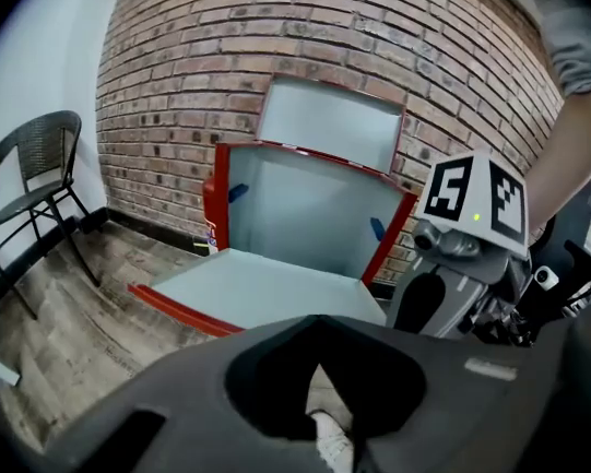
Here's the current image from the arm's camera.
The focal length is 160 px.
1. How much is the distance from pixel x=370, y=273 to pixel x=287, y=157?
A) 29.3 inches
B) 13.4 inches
B
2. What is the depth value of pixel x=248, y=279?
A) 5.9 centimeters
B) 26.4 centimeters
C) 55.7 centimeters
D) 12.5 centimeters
B
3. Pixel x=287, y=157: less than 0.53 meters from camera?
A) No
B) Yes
B
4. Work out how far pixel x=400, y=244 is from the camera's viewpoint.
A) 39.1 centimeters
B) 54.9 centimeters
B
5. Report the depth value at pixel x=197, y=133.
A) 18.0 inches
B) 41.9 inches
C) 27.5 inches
A
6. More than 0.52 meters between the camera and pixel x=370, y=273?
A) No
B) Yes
A
